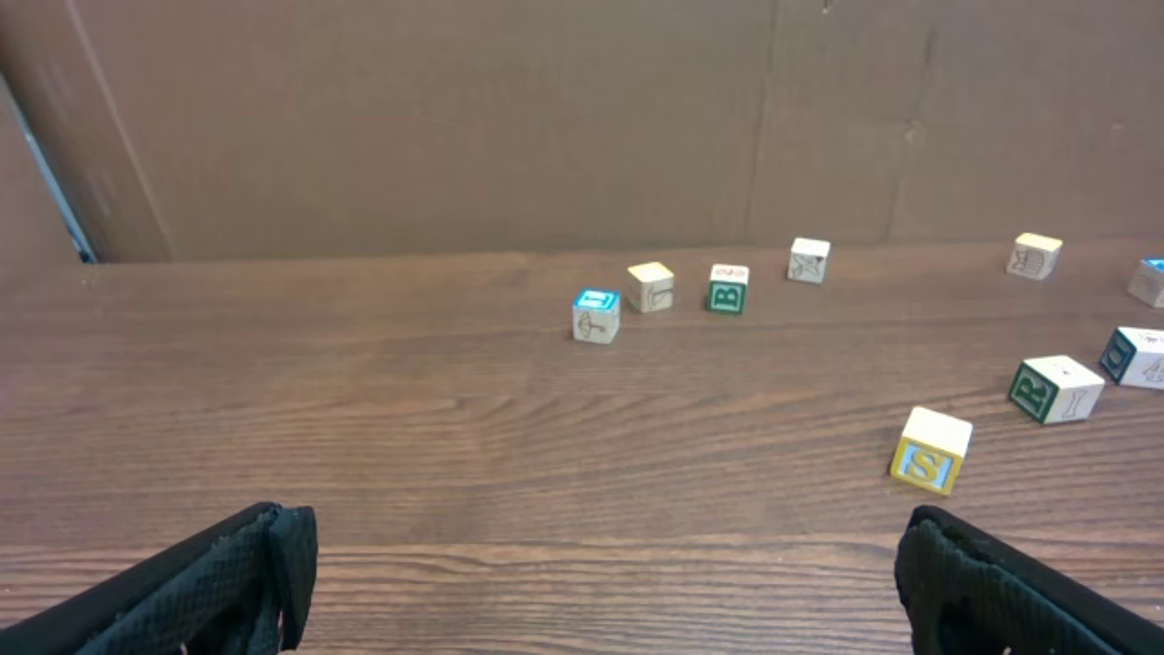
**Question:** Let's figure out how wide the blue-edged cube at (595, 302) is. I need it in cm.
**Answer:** 3.5 cm.

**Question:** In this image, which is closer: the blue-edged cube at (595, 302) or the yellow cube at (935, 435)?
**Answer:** The yellow cube.

